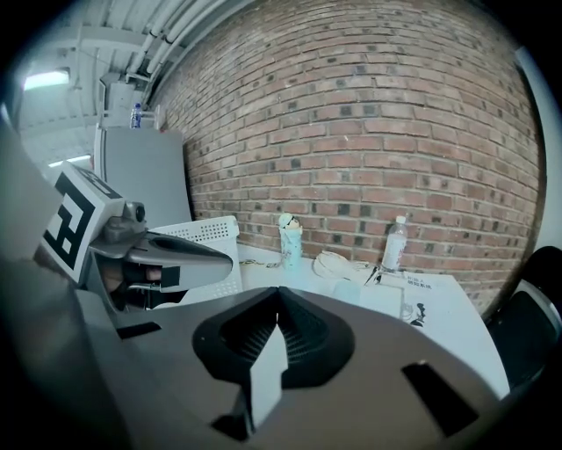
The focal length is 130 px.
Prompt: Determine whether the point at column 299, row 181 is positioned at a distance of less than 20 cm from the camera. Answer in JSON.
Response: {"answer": false}

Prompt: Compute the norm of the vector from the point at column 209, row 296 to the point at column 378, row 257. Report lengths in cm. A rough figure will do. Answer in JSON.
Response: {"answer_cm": 60}

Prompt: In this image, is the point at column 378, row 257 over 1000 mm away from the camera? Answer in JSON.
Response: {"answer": false}

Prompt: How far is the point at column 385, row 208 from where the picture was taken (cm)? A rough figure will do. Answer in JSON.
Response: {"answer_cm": 39}

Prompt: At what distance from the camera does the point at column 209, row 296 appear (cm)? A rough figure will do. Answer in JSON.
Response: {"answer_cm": 33}

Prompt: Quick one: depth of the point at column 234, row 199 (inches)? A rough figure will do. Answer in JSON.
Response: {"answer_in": 27}

